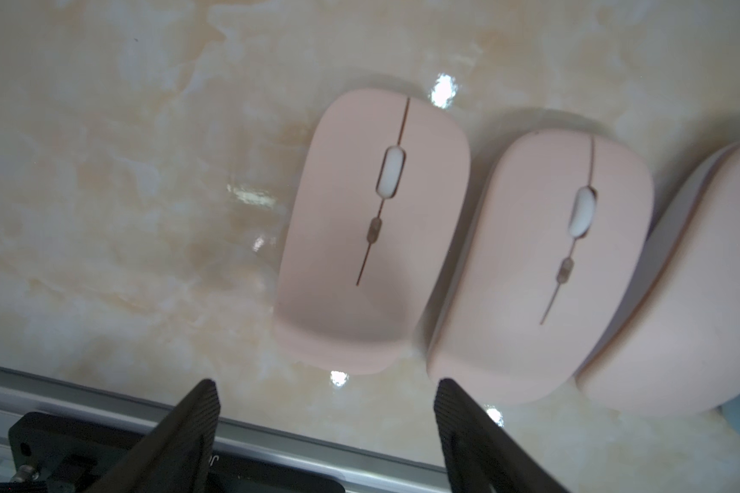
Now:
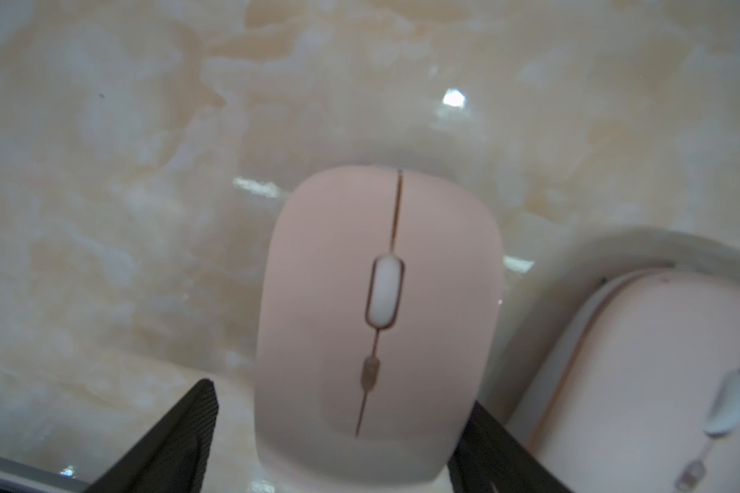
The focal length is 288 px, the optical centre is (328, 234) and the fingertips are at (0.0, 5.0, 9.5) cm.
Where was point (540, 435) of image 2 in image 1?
[460, 264]
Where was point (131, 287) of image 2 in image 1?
[157, 195]
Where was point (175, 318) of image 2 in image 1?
[193, 219]
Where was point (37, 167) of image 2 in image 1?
[84, 100]
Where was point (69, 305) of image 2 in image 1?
[107, 218]
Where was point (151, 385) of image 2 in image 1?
[173, 285]
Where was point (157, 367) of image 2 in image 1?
[178, 267]
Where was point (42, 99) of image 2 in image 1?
[90, 46]
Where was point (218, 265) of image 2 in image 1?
[225, 169]
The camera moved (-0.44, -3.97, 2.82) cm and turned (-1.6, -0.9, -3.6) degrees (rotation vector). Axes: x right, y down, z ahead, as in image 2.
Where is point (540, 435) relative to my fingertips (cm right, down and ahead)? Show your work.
In image 1: (460, 264)
Lens distortion: small
With the camera's turn undone = (460, 264) rotated by (1.6, 0.9, 3.6) degrees = (463, 264)
Parallax in y = 264 − 435 = -171 px
Pixels from centre = 264 − 234 = 30 px
Depth = (focal length × move down − pixels from centre × move ahead) ÷ parallax = (288 × (-3.97) − 30 × 2.82) ÷ (-171) = (-1143.36 − 84.6) ÷ (-171) = -1227.96 ÷ (-171) = 7.2 cm
Right of the camera ≈ 5.4 cm
Down from the camera ≈ 4.7 cm
From the fingertips = (right, down, depth) − fingertips = (5.4, 4.7, 7.2) − (0.0, 5.0, 9.5) = (5.4, -0.3, -2.3) cm
Between the fingers? no
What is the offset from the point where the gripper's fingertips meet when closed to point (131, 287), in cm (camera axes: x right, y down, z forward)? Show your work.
In image 1: (157, 195)
Lens distortion: small
With the camera's turn undone = (157, 195) rotated by (1.6, 0.9, 3.6) degrees = (165, 177)
Parallax in y = 177 − 287 = -110 px
Pixels from centre = 177 − 234 = -57 px
Depth = (focal length × move down − pixels from centre × move ahead) ÷ parallax = (288 × (-3.97) − (-57) × 2.82) ÷ (-110) = (-1143.36 − (-160.74)) ÷ (-110) = -982.62 ÷ (-110) = 8.9 cm
Right of the camera = (x − centre x) × depth ÷ focal length = (131 − 328) × 8.9 ÷ 288 = -6.1 cm
Down from the camera = (y − centre y) × depth ÷ focal length = (287 − 234) × 8.9 ÷ 288 = 1.6 cm
From the fingertips = (right, down, depth) − fingertips = (-6.1, 1.6, 8.9) − (0.0, 5.0, 9.5) = (-6.1, -3.4, -0.6) cm
Between the fingers? no
